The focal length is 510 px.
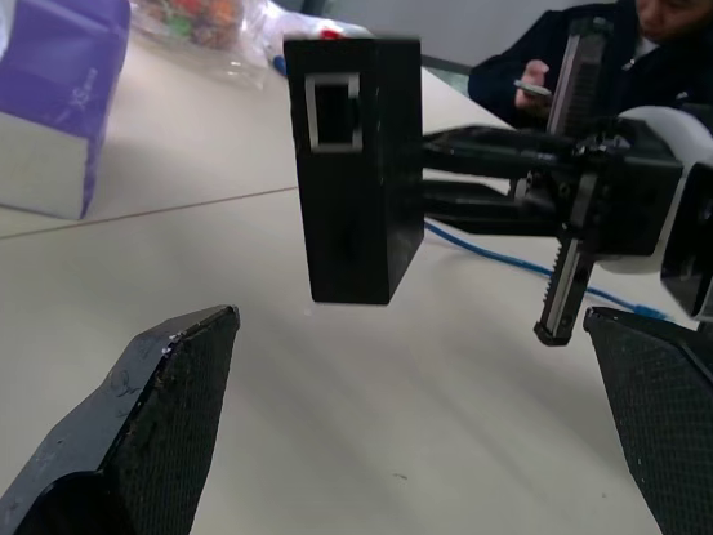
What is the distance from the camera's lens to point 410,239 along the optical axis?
152 mm

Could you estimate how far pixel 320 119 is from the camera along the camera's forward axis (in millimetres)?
122

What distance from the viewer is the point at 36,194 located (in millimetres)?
209

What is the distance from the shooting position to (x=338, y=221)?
0.133 metres

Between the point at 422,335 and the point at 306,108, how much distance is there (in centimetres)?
16.5

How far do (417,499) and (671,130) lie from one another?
0.515 ft

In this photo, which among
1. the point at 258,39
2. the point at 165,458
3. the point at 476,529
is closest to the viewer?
the point at 165,458

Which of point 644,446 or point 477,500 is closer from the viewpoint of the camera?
point 644,446

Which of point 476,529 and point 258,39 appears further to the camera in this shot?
point 258,39

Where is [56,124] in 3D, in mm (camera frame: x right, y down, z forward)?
(-112, -54, 192)

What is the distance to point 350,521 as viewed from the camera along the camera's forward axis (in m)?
0.169

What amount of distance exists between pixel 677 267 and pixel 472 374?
120mm

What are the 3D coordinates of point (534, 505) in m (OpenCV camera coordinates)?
(0.073, 0.099, 0.203)

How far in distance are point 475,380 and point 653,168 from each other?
0.137 m

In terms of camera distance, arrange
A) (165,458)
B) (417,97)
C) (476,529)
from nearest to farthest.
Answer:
(165,458) < (417,97) < (476,529)

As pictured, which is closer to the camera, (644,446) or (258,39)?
(644,446)

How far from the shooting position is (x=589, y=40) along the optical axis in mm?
165

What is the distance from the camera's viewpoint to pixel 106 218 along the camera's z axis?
0.244m

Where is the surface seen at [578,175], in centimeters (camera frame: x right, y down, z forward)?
(7.2, -2.9, 16.3)

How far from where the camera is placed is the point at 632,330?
8.2 centimetres

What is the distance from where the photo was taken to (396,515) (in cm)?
17.8

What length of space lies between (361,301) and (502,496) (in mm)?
118

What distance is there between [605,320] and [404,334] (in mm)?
170
